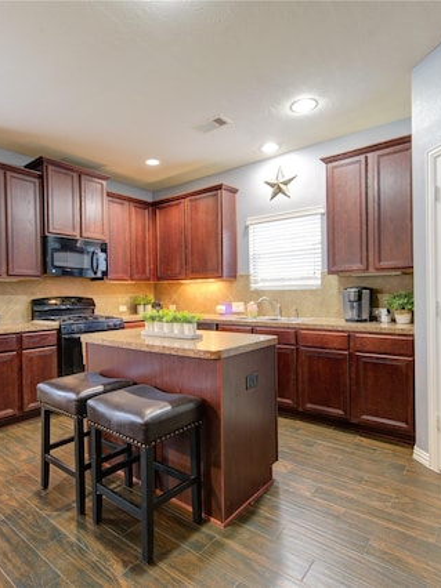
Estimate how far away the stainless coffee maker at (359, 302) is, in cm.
341.0
